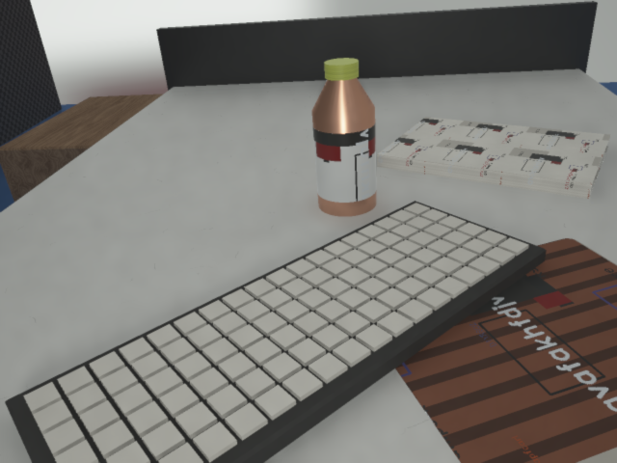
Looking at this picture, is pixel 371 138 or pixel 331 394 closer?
pixel 331 394

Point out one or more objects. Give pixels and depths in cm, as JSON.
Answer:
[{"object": "keyboard", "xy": [274, 347], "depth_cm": 33.0}]

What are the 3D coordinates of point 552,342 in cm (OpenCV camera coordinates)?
(15.4, 7.0, 34.0)

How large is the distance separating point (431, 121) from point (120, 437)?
0.557 metres

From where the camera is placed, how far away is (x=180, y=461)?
26.2 centimetres

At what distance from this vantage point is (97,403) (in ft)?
0.989

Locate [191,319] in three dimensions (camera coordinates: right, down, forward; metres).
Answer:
(-0.078, 0.059, 0.361)

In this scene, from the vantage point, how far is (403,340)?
0.332 meters

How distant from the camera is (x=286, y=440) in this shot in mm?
282

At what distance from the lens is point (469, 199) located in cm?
52.9

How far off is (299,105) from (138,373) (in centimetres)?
62.7

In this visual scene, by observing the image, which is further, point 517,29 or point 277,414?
point 517,29

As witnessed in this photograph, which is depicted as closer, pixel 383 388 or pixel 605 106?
pixel 383 388

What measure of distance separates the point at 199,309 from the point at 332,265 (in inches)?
4.04

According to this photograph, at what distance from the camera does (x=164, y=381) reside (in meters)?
0.311

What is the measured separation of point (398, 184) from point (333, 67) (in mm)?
159

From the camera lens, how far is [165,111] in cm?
90.0

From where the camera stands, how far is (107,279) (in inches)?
17.62
